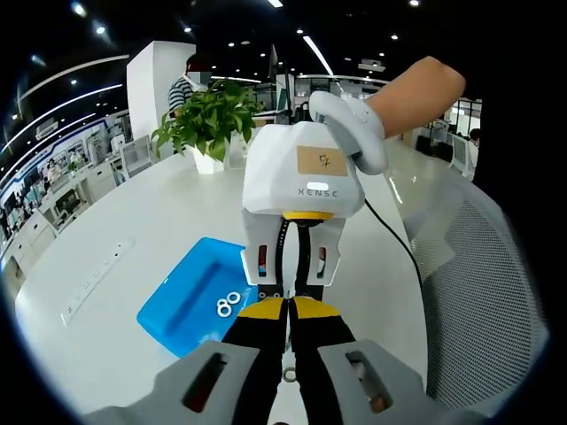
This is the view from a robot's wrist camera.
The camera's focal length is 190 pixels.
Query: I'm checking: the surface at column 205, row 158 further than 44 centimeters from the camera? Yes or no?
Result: Yes
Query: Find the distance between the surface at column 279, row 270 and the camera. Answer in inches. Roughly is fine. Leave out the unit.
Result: 6
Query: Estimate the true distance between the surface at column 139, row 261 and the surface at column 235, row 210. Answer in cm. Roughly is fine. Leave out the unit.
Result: 25
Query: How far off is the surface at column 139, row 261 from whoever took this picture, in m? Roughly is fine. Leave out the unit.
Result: 0.28
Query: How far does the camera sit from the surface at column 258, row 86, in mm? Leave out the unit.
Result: 5080
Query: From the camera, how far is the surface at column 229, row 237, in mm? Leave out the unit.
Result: 346
